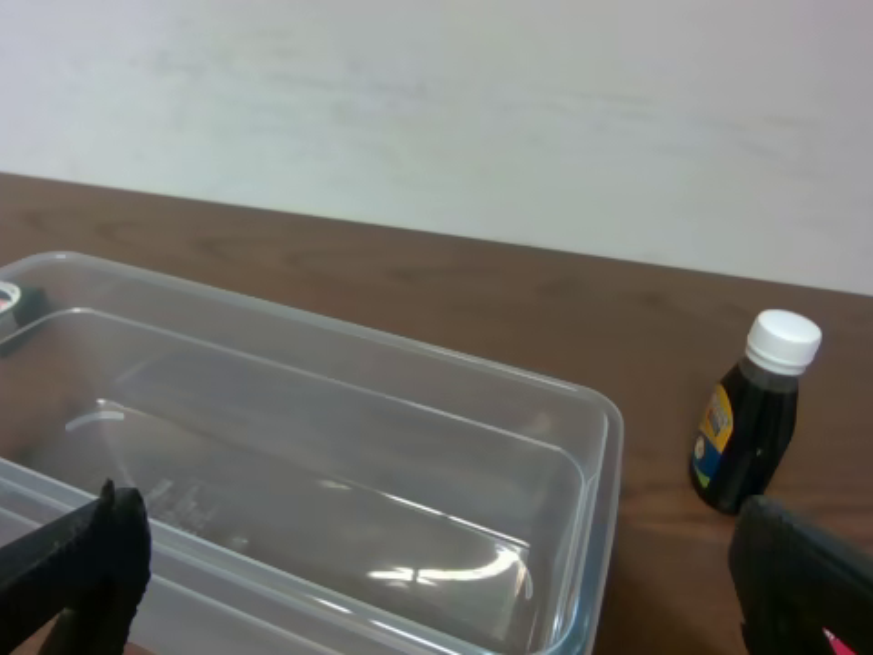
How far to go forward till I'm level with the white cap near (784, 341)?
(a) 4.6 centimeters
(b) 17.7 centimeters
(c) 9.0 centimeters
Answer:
(b) 17.7 centimeters
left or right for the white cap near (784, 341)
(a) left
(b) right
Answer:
(b) right
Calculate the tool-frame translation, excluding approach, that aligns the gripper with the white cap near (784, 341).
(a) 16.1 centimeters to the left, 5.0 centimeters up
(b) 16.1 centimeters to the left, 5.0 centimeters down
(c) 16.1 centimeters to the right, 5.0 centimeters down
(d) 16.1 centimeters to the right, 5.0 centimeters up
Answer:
(c) 16.1 centimeters to the right, 5.0 centimeters down
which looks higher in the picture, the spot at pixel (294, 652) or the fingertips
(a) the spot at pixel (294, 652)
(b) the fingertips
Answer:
(b) the fingertips
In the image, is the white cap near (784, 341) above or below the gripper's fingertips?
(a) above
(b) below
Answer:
(a) above
